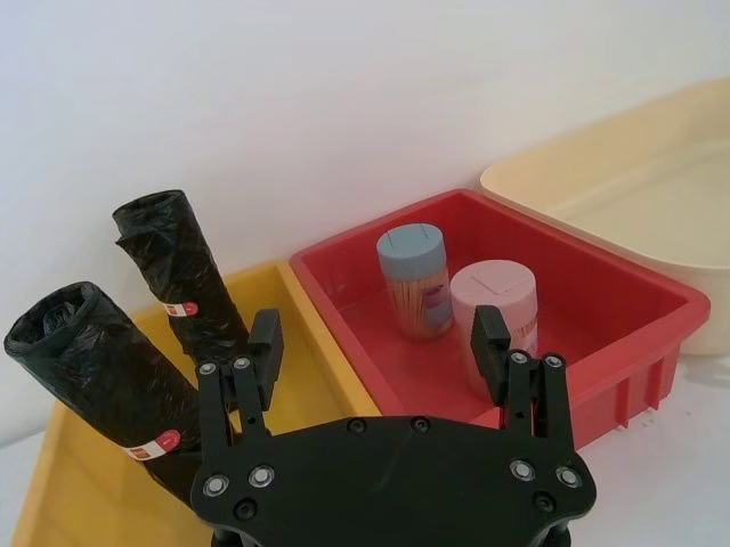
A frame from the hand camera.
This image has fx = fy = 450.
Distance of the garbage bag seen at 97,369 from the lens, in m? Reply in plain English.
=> The camera is separated from the garbage bag seen at 97,369 by 0.173 meters.
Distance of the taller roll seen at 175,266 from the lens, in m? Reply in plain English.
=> The camera is separated from the taller roll seen at 175,266 by 0.281 meters.
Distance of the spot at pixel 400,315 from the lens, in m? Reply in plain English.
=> The camera is separated from the spot at pixel 400,315 by 0.344 meters.
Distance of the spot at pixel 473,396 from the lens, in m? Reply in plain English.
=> The camera is separated from the spot at pixel 473,396 by 0.297 meters.
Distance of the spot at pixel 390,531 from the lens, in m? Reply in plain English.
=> The camera is separated from the spot at pixel 390,531 by 0.092 meters.
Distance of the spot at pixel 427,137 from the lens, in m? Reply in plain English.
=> The camera is separated from the spot at pixel 427,137 by 0.424 meters.
